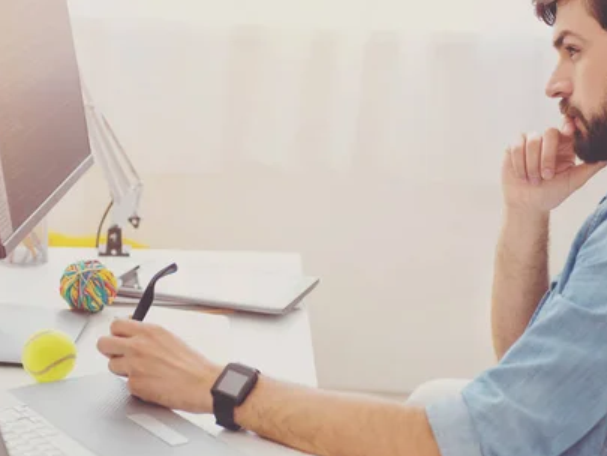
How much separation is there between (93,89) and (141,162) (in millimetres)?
206

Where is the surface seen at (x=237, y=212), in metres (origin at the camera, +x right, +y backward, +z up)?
(-0.16, -2.80, 0.04)

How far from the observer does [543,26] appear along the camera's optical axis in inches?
104

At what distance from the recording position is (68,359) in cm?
128

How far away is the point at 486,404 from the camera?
1.03 m

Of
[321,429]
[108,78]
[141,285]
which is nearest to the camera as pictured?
[321,429]

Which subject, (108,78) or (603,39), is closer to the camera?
(603,39)

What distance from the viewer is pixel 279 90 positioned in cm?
266

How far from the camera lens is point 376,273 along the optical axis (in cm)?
284

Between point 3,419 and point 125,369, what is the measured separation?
0.15m

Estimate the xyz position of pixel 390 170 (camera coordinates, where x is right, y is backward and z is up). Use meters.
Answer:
(0.21, -2.70, 0.14)

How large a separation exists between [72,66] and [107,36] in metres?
0.98

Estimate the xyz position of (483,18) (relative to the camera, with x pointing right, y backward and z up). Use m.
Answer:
(0.42, -2.65, 0.49)

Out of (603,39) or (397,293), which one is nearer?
(603,39)

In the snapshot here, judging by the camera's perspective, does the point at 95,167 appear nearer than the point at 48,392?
No

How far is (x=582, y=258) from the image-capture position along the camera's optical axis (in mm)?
1076

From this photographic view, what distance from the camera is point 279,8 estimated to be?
2637mm

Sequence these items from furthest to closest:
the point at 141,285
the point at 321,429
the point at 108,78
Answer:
1. the point at 108,78
2. the point at 141,285
3. the point at 321,429

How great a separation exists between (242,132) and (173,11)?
324 mm

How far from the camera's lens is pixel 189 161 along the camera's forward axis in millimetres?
2702

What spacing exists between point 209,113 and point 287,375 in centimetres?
138

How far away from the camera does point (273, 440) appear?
1149 millimetres

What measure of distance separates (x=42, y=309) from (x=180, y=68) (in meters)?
1.21
